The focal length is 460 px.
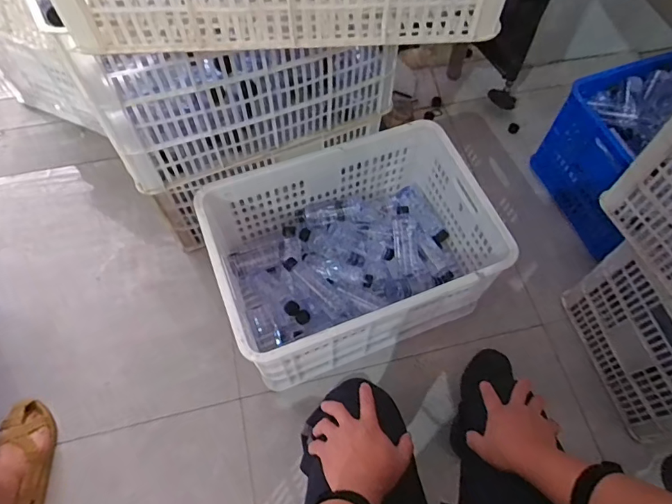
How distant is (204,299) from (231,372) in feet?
0.678

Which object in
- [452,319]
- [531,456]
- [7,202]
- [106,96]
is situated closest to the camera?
[531,456]

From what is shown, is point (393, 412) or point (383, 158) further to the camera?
point (383, 158)

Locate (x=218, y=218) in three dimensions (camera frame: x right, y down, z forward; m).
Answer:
(-0.290, -0.084, 1.157)

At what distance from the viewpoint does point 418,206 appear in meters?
1.313

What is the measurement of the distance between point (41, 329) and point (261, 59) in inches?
36.81

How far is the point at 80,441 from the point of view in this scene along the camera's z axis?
3.553 feet

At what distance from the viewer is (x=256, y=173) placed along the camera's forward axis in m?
1.084

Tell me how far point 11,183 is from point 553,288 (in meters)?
1.636

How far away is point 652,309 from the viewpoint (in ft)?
3.194

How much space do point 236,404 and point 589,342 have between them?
922 mm

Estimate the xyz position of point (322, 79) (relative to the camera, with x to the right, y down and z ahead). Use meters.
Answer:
(-0.024, -0.333, 0.895)

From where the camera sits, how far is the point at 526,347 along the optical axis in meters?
1.243

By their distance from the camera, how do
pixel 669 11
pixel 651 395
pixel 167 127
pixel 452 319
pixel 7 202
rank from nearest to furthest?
pixel 669 11
pixel 167 127
pixel 651 395
pixel 452 319
pixel 7 202

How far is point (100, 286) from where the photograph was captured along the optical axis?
128.8cm

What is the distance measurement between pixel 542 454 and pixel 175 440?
0.860 m

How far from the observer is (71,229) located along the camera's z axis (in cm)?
139.2

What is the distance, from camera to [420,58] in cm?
162.6

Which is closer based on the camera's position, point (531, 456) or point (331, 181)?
point (531, 456)

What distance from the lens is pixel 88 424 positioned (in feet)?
3.604

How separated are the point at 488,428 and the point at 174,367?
815 mm

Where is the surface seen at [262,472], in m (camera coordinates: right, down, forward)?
(-0.168, 0.509, 1.074)

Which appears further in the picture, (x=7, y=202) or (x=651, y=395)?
(x=7, y=202)
